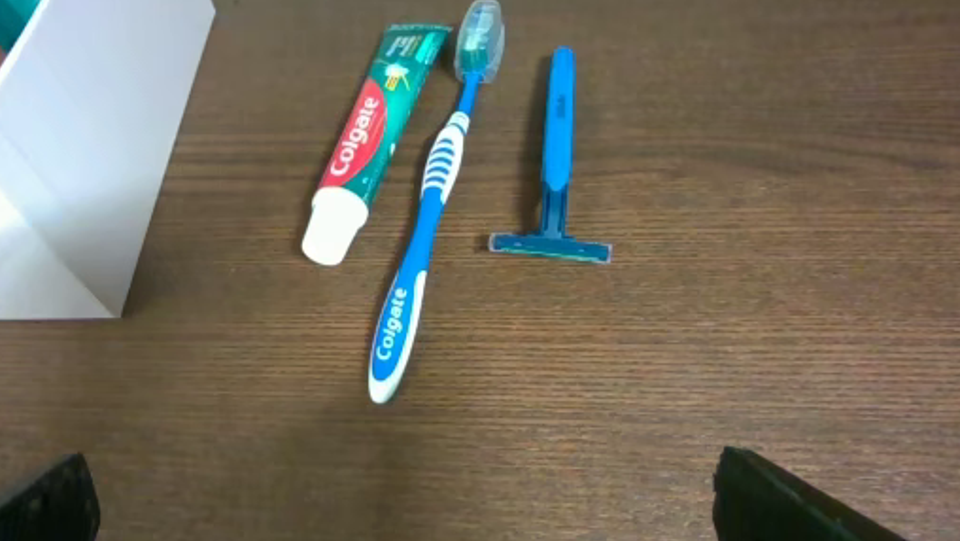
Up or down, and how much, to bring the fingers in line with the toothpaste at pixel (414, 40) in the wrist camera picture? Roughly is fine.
Up: 5 centimeters
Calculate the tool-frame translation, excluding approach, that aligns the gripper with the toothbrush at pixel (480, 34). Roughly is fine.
Right: 4 centimeters, then up: 5 centimeters
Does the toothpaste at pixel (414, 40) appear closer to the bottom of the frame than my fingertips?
No
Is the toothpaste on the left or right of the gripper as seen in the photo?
Right
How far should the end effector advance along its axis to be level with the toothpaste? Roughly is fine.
About 23 centimeters
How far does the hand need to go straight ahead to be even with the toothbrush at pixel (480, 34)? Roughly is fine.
About 22 centimeters
